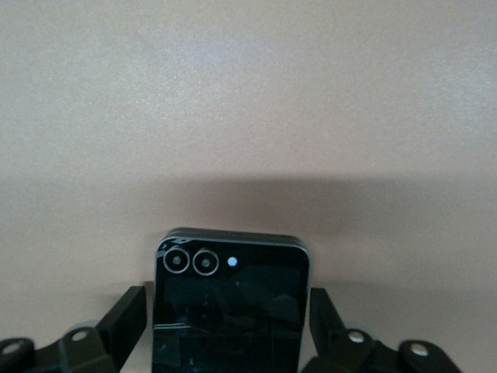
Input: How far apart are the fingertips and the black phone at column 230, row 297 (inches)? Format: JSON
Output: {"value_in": 1.0}
